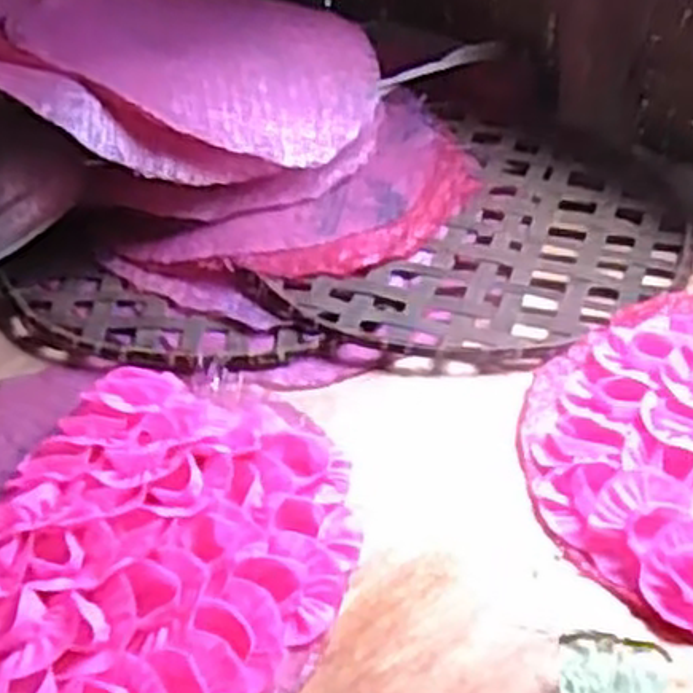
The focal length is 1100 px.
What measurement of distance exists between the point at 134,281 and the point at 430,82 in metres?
0.378

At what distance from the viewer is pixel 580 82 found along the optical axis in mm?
1032

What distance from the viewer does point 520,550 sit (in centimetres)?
67.1

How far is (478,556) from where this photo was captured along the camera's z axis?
2.206ft

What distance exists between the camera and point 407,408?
30.85 inches

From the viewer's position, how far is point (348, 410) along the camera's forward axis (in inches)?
30.83

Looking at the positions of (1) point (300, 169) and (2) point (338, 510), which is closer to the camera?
(2) point (338, 510)

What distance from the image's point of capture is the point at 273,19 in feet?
3.455

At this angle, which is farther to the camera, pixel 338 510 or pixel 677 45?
pixel 677 45

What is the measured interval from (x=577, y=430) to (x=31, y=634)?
37.2cm

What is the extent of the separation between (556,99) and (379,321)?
1.202ft

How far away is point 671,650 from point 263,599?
0.231m

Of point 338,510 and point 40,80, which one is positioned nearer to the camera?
point 338,510

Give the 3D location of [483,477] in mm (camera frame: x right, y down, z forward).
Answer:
(90, 87, 724)

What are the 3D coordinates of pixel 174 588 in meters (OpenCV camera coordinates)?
(-0.100, 0.140, 0.623)

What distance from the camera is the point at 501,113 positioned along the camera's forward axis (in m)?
1.061

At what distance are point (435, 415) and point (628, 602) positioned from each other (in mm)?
201

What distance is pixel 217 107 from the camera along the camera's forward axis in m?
0.896

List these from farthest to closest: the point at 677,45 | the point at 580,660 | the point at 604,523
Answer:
the point at 677,45 > the point at 604,523 > the point at 580,660

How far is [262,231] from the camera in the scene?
2.955 feet

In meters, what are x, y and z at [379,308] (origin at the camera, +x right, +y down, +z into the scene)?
(0.025, -0.029, 0.845)

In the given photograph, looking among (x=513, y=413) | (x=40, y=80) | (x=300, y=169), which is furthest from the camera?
(x=300, y=169)

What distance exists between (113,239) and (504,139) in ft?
1.237
